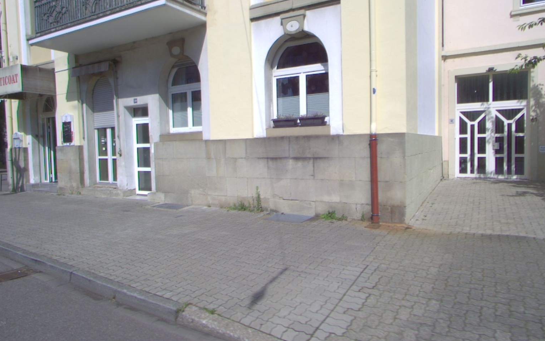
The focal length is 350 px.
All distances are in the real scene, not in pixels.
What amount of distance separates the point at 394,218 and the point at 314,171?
5.67ft

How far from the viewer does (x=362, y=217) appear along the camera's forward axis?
6.41 meters

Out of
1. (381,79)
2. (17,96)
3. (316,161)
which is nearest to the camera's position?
(381,79)

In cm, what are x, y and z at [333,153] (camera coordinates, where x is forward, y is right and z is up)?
(664, 116, 32)

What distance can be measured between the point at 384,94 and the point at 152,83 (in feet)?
20.2

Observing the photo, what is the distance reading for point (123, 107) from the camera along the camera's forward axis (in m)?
10.1

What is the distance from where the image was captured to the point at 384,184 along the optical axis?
6.16 m

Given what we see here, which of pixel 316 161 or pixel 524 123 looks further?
pixel 524 123

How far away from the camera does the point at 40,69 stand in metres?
11.2

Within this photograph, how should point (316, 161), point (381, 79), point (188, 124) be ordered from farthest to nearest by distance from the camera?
1. point (188, 124)
2. point (316, 161)
3. point (381, 79)

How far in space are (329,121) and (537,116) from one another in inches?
273

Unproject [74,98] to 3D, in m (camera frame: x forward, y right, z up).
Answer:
(11.17, -6.09, 2.14)

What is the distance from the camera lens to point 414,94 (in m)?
6.48

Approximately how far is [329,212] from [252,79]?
10.5ft

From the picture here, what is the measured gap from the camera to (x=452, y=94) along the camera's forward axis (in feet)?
35.5

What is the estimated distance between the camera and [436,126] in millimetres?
10066

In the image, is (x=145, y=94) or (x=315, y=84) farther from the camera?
(x=315, y=84)

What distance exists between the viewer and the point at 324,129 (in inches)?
270

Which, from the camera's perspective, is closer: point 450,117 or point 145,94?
point 145,94

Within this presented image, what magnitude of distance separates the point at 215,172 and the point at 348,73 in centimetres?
373

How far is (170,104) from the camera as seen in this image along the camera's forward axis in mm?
9567

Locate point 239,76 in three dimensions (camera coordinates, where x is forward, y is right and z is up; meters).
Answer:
(7.76, -0.73, 1.99)

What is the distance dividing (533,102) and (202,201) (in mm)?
9618
